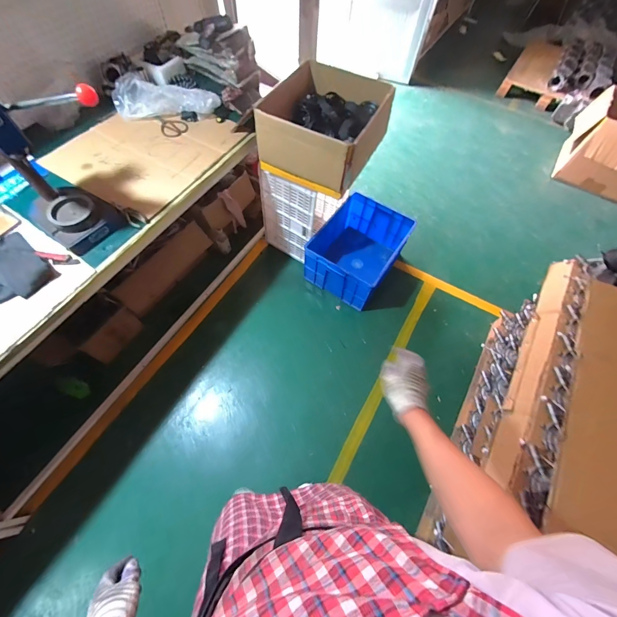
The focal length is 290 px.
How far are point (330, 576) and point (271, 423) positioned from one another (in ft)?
3.98

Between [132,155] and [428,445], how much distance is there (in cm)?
136.3

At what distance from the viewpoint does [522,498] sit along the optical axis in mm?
735

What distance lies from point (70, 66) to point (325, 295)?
1456 millimetres

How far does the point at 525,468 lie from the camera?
778 millimetres

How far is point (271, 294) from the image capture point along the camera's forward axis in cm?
165.0

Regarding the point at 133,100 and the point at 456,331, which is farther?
the point at 456,331

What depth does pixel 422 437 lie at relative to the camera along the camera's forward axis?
49.4 cm

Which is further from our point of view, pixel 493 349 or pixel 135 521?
pixel 493 349

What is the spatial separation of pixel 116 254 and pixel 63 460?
0.93 m

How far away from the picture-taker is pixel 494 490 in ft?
1.28

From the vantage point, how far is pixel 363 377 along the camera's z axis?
1.45 m

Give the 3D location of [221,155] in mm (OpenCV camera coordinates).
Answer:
(-346, -608, 1160)

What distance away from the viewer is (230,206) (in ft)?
5.39

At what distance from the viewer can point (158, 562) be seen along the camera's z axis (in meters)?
1.09

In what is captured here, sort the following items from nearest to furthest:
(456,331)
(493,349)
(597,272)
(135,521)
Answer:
(597,272) < (135,521) < (493,349) < (456,331)

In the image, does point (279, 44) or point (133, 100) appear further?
point (279, 44)

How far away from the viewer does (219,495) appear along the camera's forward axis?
1245mm

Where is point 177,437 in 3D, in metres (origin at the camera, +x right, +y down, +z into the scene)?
(-0.594, 0.585, 1.323)

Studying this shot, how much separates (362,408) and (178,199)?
3.777 ft

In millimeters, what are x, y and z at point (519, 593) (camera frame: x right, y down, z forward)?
(134, 181, 185)

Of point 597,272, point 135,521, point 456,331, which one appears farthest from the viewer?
point 456,331

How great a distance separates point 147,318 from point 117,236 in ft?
2.38
